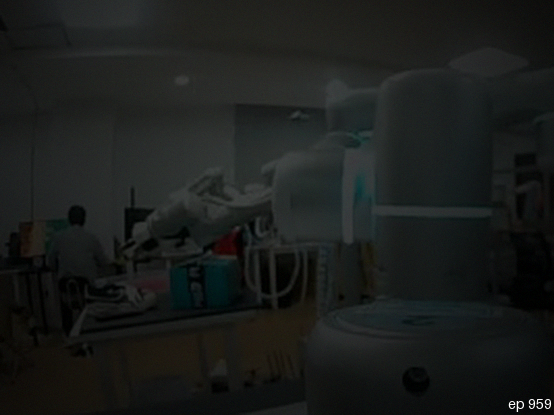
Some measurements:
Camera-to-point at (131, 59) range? Approximately 3.79 m
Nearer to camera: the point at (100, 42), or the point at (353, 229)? The point at (353, 229)
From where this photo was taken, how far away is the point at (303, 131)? Approximately 5.50 m
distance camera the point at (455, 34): Approximately 3.35 m
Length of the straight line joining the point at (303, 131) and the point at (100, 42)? Approximately 2.83 m
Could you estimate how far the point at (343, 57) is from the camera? Approximately 4.11 m
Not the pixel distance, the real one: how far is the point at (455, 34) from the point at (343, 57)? Approximately 1.13 m
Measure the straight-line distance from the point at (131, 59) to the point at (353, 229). Approximately 3.92 m
